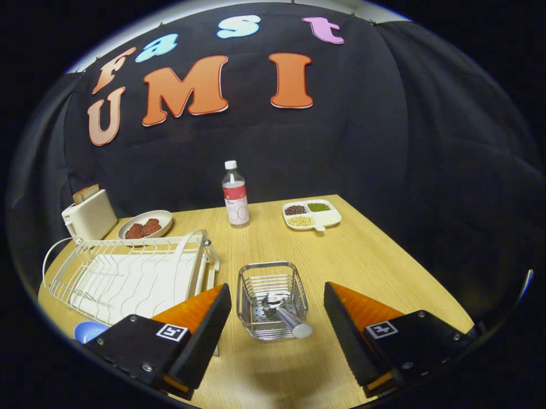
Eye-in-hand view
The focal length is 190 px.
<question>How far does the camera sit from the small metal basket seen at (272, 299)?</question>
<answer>23.6 cm.</answer>
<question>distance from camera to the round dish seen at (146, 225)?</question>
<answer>47.9 cm.</answer>
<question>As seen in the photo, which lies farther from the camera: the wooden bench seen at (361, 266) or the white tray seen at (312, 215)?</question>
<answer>The white tray.</answer>
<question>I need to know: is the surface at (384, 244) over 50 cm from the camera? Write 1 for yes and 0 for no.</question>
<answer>0</answer>
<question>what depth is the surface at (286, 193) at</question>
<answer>70.7 cm.</answer>
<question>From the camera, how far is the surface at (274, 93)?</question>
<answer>54.3 cm.</answer>
